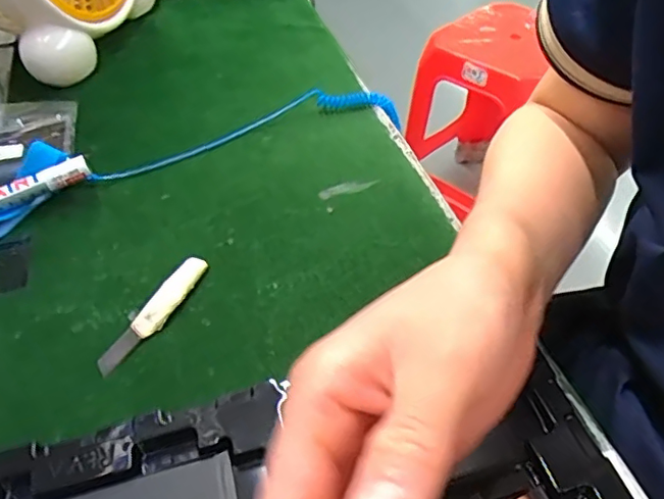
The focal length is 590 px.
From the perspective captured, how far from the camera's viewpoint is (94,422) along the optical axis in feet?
0.96

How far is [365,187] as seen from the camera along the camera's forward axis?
1.360ft

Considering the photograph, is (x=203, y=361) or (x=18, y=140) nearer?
(x=203, y=361)

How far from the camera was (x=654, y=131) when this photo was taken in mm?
258

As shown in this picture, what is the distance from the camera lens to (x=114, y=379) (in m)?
0.31

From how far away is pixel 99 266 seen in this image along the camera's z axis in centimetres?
37.3

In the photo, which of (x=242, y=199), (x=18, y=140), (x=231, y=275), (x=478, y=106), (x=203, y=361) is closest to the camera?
(x=203, y=361)

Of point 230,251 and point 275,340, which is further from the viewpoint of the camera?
point 230,251

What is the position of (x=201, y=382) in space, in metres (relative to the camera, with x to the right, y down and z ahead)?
(-0.068, 0.069, 0.310)

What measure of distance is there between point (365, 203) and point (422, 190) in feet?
0.14

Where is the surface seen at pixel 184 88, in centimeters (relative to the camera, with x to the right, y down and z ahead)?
(-12.8, -14.0, 52.0)

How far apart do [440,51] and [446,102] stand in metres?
0.20

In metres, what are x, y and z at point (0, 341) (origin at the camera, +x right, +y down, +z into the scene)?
(-0.182, 0.051, 0.333)

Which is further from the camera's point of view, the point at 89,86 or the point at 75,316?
the point at 89,86

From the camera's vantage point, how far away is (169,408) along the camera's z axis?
296 millimetres

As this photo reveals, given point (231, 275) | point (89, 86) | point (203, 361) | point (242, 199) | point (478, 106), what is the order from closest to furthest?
point (203, 361), point (231, 275), point (242, 199), point (89, 86), point (478, 106)

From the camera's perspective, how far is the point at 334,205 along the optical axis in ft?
1.31

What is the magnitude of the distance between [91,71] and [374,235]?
1.075 feet

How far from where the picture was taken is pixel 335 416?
0.17 m

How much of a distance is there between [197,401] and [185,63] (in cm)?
35.9

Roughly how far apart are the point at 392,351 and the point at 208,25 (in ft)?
1.72

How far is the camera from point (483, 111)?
150.7 centimetres

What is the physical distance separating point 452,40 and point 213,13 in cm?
69.1
